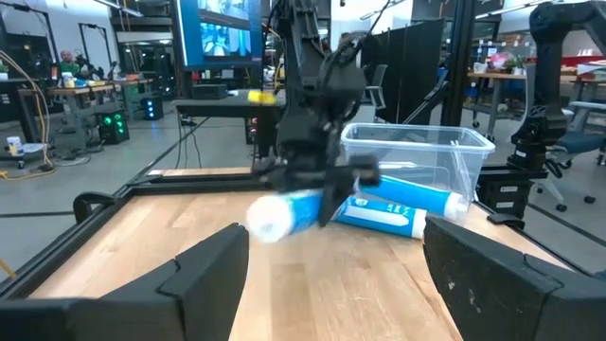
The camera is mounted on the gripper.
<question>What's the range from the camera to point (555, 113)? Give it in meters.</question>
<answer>Around 0.684 m</answer>
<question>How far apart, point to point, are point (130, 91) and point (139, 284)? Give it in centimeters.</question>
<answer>Around 551.0 cm</answer>
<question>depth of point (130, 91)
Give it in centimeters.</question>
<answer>Around 470.1 cm</answer>
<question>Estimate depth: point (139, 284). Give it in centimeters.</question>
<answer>Around 6.2 cm</answer>
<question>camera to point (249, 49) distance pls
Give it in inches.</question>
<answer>Around 60.2 in</answer>
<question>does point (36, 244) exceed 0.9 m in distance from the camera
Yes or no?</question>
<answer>Yes</answer>
